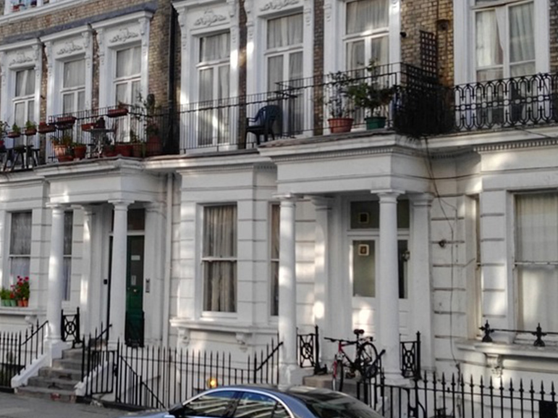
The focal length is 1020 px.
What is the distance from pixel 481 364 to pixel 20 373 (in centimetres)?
1054

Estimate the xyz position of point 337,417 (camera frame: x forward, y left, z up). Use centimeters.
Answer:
(1243, -66, -243)

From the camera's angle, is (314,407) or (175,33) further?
(175,33)

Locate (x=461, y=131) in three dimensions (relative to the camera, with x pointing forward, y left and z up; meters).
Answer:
(18.09, -3.11, 1.35)

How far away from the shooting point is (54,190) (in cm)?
2375

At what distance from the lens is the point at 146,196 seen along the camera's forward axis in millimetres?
22760

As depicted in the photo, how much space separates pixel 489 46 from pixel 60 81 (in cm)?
1169

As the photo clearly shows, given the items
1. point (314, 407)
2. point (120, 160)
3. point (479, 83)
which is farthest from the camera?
point (120, 160)

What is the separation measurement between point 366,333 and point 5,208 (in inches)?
422

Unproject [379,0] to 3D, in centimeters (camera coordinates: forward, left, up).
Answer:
(2000, -194, 405)

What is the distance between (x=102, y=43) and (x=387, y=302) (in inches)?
411

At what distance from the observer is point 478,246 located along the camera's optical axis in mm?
18484

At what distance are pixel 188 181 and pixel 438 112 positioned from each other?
19.6ft

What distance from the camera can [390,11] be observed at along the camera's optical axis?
1951cm

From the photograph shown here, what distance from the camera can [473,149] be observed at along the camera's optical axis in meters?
18.2

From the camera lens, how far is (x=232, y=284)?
21660 mm

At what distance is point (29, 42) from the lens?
1031 inches

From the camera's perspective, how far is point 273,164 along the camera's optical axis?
67.9 ft

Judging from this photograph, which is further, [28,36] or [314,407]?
[28,36]

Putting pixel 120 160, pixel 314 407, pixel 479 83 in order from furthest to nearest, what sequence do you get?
1. pixel 120 160
2. pixel 479 83
3. pixel 314 407

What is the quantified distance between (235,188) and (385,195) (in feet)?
13.6

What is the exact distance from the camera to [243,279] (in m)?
21.2

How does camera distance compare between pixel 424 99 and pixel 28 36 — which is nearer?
pixel 424 99
